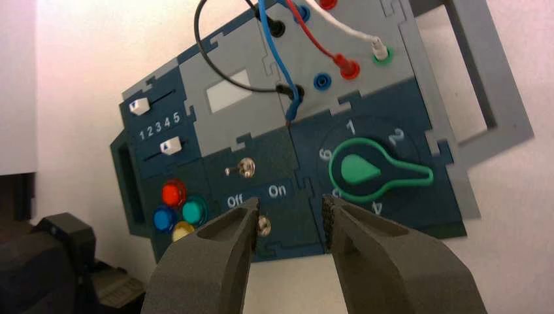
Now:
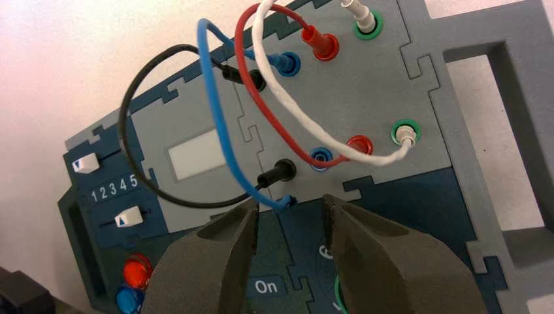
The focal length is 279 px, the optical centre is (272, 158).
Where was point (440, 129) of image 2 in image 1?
[406, 50]
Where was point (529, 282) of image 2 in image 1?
[468, 155]
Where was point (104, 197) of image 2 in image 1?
[150, 134]
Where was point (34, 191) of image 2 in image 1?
[79, 158]
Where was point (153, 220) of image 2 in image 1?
[190, 149]
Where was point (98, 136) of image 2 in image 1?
[150, 85]
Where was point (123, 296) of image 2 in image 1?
[159, 215]
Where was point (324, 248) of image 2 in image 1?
[323, 151]
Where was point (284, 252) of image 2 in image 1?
[292, 159]
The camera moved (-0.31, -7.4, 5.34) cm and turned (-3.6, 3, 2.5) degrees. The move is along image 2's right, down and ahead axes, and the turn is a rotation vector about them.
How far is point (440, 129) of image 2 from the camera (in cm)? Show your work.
Match in image 1: (406, 50)
Lens distortion: small
Without the rotation = (406, 50) rotated by (3.6, -3, -2.5) degrees = (387, 27)
Disparity in y = 27 - 129 = -102 px
Pixels from centre = 27 - 158 = -131 px
Depth = (focal length * move down - pixels from centre * move ahead) / disparity = (279 * (-7.4) - (-131) * 5.34) / (-102) = (-2064.6 - (-699.54)) / (-102) = -1365.06 / (-102) = 13.4 cm
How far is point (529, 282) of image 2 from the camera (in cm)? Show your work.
Match in image 1: (468, 155)
Lens distortion: small
Without the rotation = (468, 155) rotated by (3.6, -3, -2.5) degrees = (447, 130)
Disparity in y = 130 - 282 = -152 px
Pixels from centre = 130 - 158 = -28 px
Depth = (focal length * move down - pixels from centre * move ahead) / disparity = (279 * (-7.4) - (-28) * 5.34) / (-152) = (-2064.6 - (-149.52)) / (-152) = -1915.08 / (-152) = 12.6 cm
